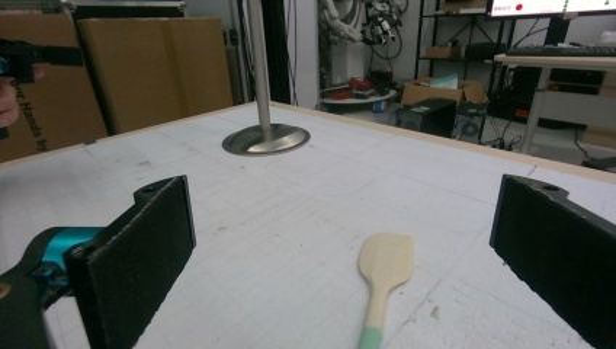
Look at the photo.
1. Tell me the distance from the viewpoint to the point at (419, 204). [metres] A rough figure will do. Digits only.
0.3
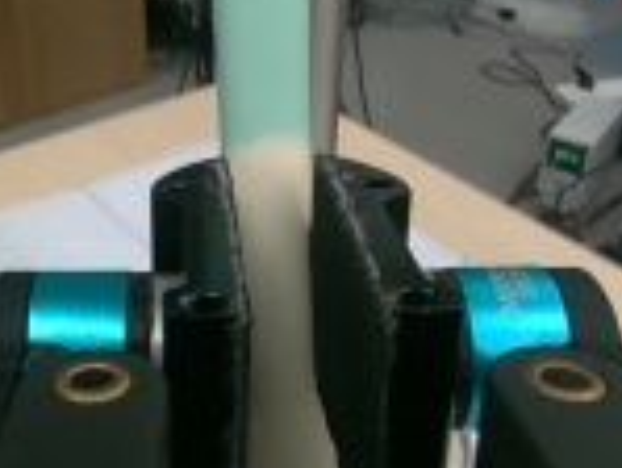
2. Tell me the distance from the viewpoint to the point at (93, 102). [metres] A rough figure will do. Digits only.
2.1
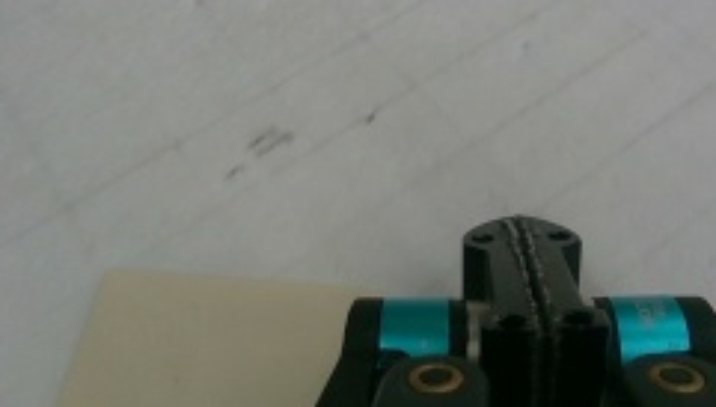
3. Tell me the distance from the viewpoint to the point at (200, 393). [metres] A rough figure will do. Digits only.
0.1
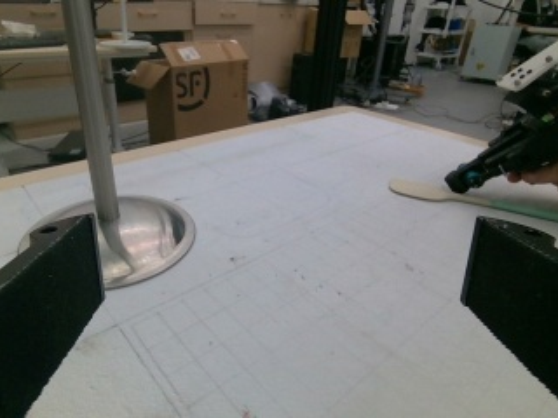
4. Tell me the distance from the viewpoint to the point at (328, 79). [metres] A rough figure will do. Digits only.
1.8
